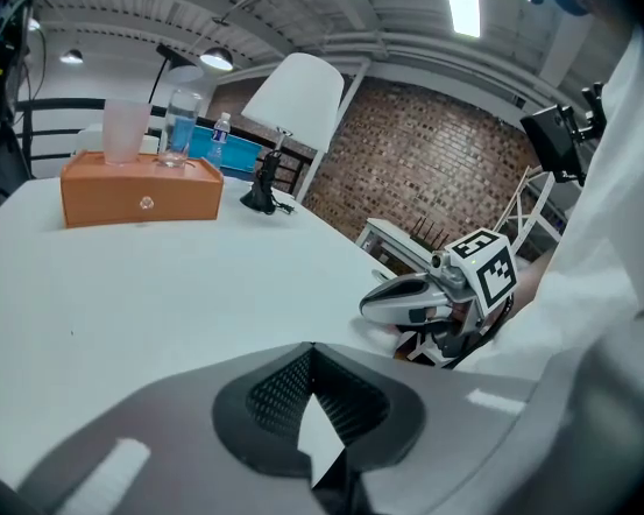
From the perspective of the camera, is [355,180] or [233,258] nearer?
[233,258]

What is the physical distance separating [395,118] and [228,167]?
2012 millimetres

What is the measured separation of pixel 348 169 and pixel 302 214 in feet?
6.123

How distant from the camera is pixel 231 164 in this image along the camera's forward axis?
27.91 inches

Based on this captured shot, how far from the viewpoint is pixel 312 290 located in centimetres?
26.0

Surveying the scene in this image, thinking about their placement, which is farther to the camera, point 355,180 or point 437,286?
point 355,180

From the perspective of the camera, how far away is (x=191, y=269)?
17.8 cm

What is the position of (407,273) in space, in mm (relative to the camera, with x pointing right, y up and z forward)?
(922, -170, 1819)

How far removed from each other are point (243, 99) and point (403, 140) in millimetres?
3807

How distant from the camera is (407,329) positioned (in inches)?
8.81

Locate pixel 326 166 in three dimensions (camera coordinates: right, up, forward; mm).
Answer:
(73, 1241, 2231)

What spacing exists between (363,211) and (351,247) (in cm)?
168.7

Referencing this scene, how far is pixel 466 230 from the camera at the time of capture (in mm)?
1512

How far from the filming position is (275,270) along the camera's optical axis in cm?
25.6

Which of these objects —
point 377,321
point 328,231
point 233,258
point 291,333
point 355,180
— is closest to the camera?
point 291,333

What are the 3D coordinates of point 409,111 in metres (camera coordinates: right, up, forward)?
(1.023, 1.664, 1.570)

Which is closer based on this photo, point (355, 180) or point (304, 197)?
point (355, 180)

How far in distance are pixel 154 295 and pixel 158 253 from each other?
6.8 cm

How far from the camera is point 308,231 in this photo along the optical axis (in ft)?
1.477

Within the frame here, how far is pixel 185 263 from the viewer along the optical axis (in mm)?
179

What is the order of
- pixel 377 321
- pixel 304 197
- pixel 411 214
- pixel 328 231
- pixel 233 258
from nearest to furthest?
1. pixel 377 321
2. pixel 233 258
3. pixel 328 231
4. pixel 411 214
5. pixel 304 197

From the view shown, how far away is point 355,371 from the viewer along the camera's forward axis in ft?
0.238

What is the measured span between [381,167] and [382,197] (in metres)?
0.360
